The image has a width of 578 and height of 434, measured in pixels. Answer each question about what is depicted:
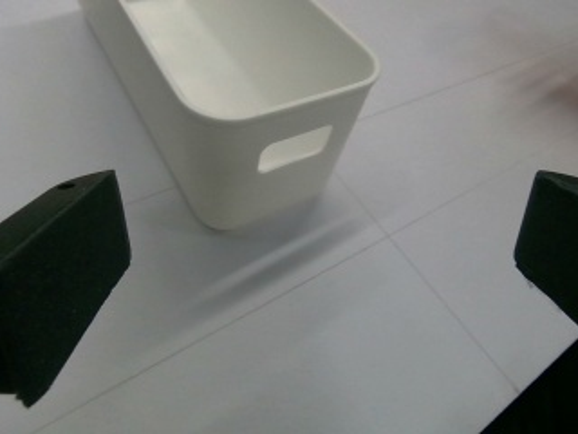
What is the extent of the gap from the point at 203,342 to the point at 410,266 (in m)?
0.127

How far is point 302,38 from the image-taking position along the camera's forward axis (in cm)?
22.9

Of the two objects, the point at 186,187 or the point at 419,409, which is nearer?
the point at 419,409

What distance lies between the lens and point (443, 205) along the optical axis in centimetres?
26.6

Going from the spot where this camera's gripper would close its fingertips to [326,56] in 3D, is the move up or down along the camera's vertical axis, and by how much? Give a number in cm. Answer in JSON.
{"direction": "up", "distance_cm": 8.4}

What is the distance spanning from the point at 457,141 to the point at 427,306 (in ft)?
0.487

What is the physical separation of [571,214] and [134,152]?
0.785 feet

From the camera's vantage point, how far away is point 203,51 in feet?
1.047

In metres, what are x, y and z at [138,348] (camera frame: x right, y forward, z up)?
(-0.072, 0.187, -0.062)

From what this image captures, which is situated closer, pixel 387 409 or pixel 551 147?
pixel 387 409

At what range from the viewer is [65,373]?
176mm

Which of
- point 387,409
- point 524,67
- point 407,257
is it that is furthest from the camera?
point 524,67

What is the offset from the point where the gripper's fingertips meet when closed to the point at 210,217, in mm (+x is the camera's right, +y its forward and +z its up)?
(-50, 109, -5)

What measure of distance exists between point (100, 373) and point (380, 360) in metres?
0.134

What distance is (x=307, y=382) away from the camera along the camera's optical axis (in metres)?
0.189

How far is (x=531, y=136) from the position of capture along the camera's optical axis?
12.70 inches

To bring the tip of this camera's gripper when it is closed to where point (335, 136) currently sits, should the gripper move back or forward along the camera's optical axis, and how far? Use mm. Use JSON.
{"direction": "forward", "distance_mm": 92}

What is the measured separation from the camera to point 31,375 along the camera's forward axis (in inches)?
2.42

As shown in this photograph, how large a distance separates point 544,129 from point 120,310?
1.159ft

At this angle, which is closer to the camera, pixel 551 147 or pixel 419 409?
pixel 419 409

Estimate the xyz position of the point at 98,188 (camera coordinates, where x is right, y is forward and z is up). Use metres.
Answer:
(-0.038, 0.079, 0.006)

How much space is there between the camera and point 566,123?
33.9 cm

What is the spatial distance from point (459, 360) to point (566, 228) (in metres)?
0.154

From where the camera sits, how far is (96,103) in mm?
272

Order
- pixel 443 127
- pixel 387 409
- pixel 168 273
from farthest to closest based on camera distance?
pixel 443 127 → pixel 168 273 → pixel 387 409

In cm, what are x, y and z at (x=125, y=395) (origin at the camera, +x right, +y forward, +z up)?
(-7.3, 17.5, -7.9)

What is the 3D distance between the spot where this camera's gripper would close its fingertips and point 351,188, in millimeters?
159
